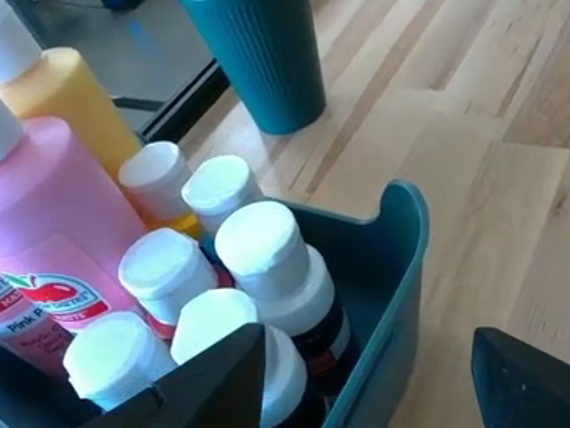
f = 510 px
**How would the gripper need to translate, in its own coordinates, for its tips to touch the teal bin at (253, 24)? [metres] Tell me briefly.**
0.052 m left, 0.090 m up and 0.229 m forward to get there.

**How would the gripper need to translate, in its own coordinates, for its tips to touch the pink bottle at (28, 202)? [metres] Tell me briefly.**
0.096 m left, 0.024 m up and 0.047 m forward to get there.

**How would the gripper need to translate, in its own coordinates, for its tips to touch the yellow squeeze bottle at (42, 80)? [metres] Tell me briefly.**
0.114 m left, 0.058 m up and 0.101 m forward to get there.

